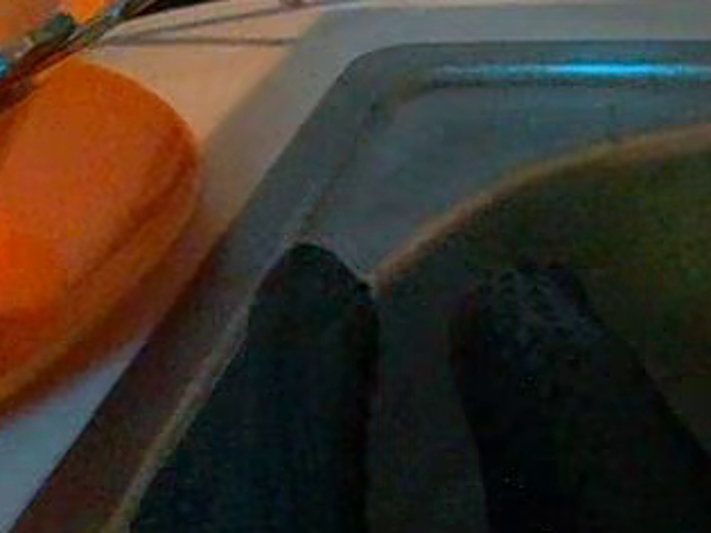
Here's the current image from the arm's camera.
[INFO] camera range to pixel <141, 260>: 18 cm.
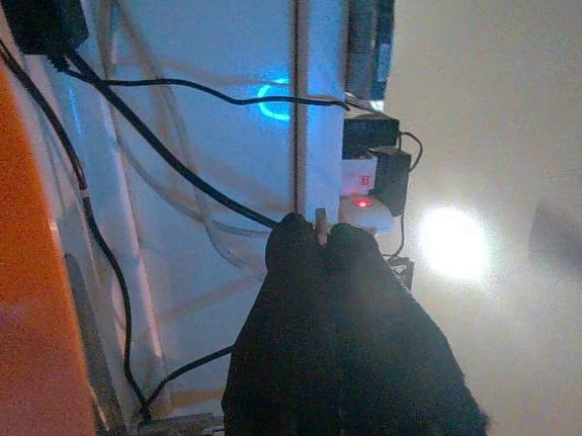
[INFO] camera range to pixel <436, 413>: 6 cm.
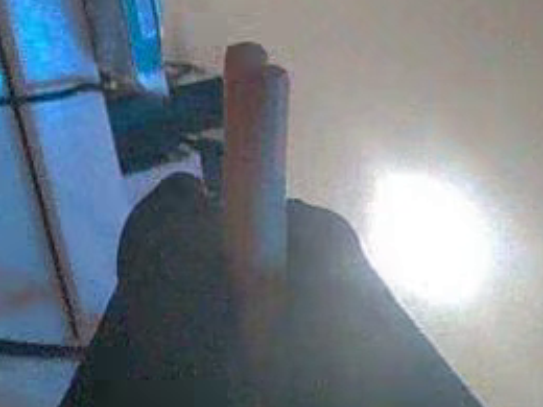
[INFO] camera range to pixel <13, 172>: 40 cm.
